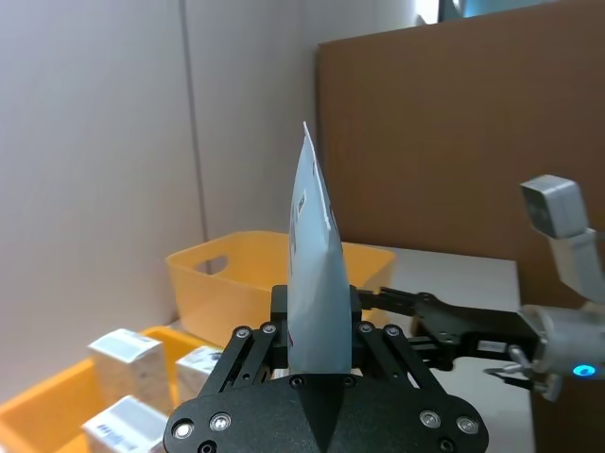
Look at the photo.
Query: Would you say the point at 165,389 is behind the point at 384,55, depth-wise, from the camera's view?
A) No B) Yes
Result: A)
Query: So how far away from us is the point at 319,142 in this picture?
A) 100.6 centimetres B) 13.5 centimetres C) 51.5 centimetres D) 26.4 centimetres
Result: A)
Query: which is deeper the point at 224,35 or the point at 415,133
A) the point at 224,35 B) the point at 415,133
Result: B)
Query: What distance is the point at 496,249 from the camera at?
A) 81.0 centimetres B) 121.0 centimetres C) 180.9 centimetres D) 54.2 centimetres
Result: A)
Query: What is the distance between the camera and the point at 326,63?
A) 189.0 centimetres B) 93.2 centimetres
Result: B)
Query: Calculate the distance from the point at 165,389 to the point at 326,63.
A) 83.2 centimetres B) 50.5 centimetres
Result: A)
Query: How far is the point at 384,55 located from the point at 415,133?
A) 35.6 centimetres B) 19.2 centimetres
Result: B)
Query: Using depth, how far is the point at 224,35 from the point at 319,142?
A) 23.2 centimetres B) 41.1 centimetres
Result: B)
